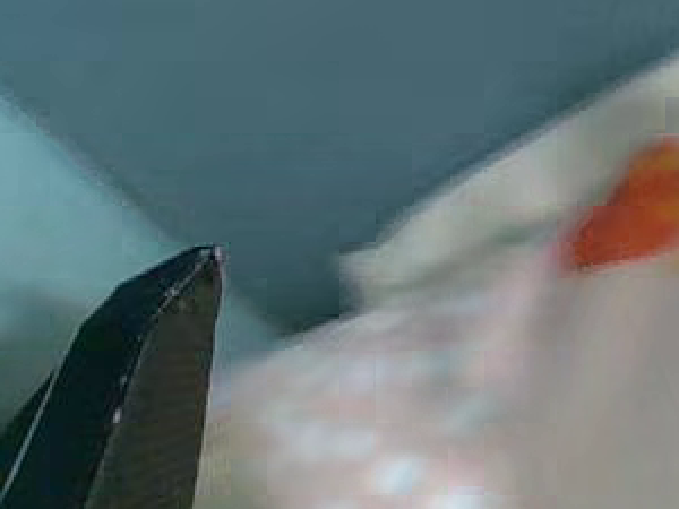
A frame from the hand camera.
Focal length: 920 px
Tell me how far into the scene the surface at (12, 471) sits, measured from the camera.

Depth: 78 millimetres.

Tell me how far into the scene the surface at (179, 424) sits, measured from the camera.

Depth: 96 millimetres.

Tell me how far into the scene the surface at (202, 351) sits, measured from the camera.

Depth: 106 millimetres.

